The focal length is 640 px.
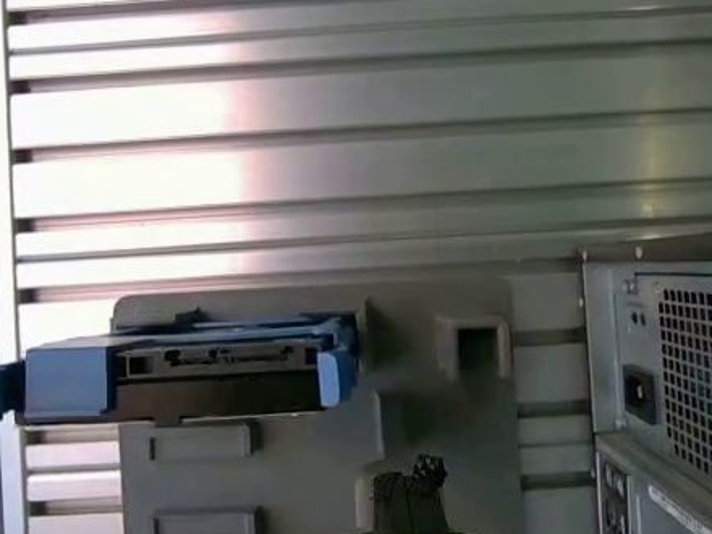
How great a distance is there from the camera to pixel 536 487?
35.3cm

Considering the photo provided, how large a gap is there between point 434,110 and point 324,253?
0.329ft

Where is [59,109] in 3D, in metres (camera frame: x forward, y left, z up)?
(0.362, 0.168, 0.090)

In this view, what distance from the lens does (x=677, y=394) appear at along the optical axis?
0.891ft

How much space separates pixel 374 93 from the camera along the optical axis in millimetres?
355

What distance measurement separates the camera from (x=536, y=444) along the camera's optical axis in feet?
1.159

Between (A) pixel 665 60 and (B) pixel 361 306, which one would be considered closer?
(B) pixel 361 306

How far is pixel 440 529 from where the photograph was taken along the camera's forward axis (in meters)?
0.127

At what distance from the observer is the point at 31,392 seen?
201mm

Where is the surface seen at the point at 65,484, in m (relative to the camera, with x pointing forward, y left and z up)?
(0.360, 0.162, -0.121)

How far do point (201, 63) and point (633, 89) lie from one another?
9.57 inches

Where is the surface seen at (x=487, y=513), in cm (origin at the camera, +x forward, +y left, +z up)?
(34.8, -7.2, -13.4)

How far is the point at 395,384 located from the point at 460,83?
0.558ft

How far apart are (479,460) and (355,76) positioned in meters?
0.222

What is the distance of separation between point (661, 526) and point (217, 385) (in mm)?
196

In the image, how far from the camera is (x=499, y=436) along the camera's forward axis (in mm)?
348

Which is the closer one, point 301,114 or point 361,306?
point 361,306

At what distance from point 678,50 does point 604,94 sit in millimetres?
49

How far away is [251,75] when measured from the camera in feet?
1.172

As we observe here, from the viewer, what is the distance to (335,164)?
1.168ft
